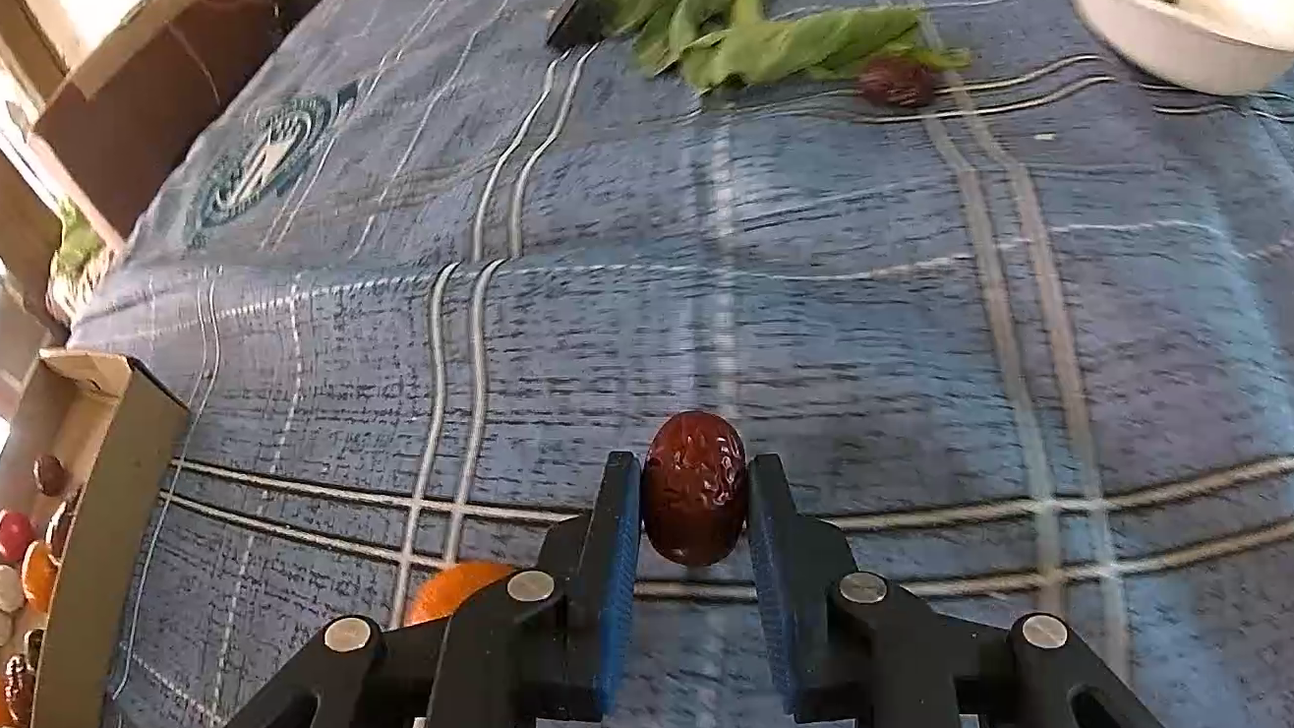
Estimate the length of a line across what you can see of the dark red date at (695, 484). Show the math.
Physical size ≈ 3.2 cm
Endpoints: (695, 410), (695, 568)
Apparent size = 568 − 410 = 158 px
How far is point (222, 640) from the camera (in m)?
0.13
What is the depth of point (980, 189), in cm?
15.2
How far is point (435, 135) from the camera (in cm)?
25.9
